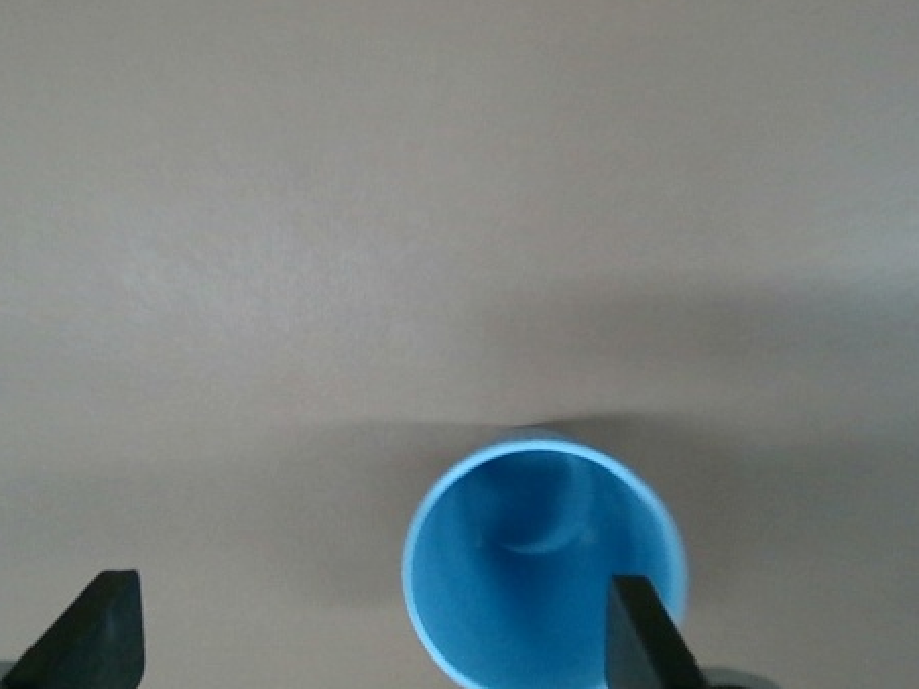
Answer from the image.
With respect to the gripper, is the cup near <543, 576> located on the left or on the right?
Right.
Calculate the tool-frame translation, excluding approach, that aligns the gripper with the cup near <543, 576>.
Right 2.3 in, then down 2.0 in.
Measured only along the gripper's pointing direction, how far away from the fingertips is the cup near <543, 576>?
5.6 in.
